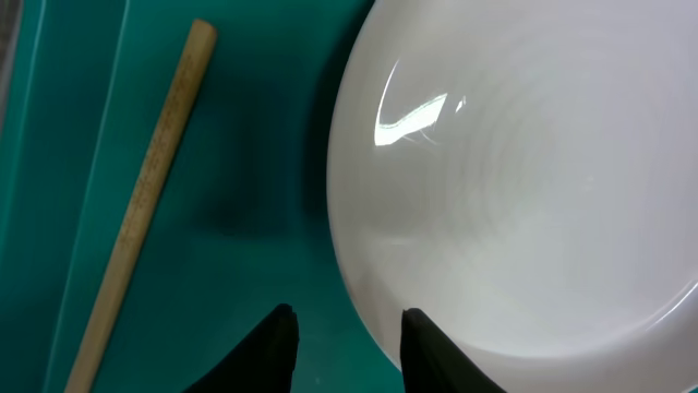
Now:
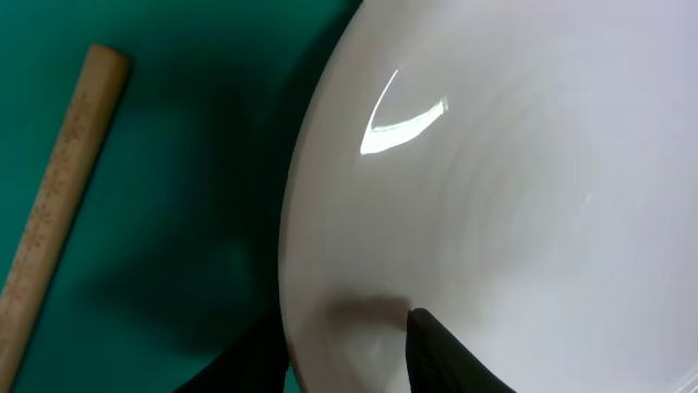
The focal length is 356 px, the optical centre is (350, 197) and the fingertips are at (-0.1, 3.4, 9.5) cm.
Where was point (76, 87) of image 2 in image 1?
[184, 50]
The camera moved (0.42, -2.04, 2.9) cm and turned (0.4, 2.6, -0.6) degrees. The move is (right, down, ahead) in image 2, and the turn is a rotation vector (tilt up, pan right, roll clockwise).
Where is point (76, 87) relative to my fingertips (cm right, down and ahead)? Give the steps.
Same point in image 1: (184, 50)
Lens distortion: small
Corrected for the turn = (184, 50) rotated by (-0.4, -2.6, 0.6) degrees = (166, 48)
Shift in x = 166 - 76 = 90 px
Pixels from centre = 166 - 350 = -184 px
Depth = (focal length * move right - pixels from centre * move ahead) / shift = (356 * 0.42 - (-184) * 2.9) / 90 = (149.52 - (-533.6)) / 90 = 683.12 / 90 = 7.6 cm
Right of the camera = (x - centre x) * depth / focal length = (76 - 350) * 7.6 / 356 = -5.8 cm
Down from the camera = (y - centre y) * depth / focal length = (87 - 197) * 7.6 / 356 = -2.3 cm
From the fingertips = (right, down, depth) - fingertips = (-5.8, -2.3, 7.6) - (-0.1, 3.4, 9.5) = (-5.7, -5.7, -1.9) cm
Would closing now pinch that exact spot? no
